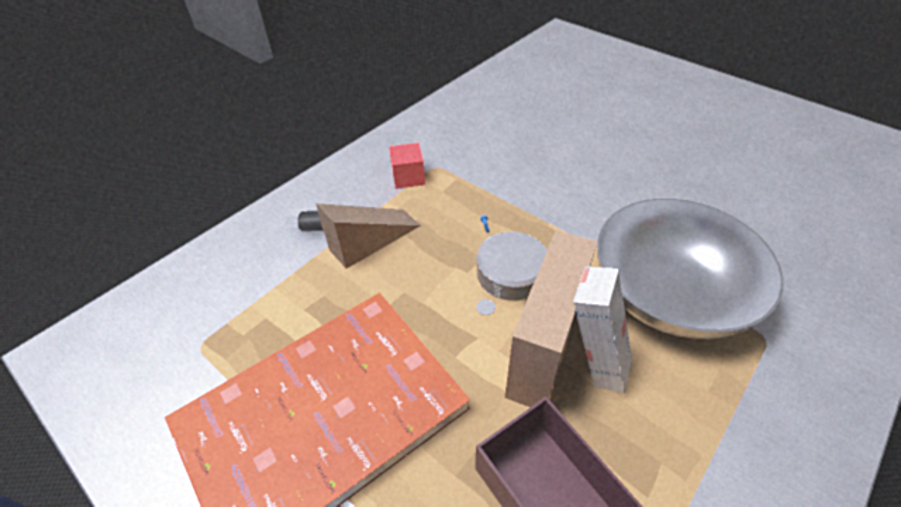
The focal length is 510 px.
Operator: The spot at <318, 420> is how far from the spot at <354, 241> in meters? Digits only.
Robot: 0.215
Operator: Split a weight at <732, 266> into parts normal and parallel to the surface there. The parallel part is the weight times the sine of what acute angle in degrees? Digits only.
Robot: 44
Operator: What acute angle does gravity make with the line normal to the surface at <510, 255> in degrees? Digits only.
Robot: 0
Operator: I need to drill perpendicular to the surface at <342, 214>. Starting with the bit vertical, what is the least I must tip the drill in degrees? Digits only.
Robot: 35
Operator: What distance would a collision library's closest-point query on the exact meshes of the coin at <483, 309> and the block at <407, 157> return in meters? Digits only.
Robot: 0.218
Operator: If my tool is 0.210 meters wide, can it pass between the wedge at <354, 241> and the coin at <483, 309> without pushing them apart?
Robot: No.
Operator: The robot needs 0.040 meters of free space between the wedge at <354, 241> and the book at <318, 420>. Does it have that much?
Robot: Yes.
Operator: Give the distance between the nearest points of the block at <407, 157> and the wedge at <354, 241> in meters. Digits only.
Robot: 0.044
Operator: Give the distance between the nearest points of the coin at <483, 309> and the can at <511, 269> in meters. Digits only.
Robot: 0.006
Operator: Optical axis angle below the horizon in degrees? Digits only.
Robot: 48
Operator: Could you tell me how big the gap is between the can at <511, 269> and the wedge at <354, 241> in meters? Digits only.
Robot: 0.099
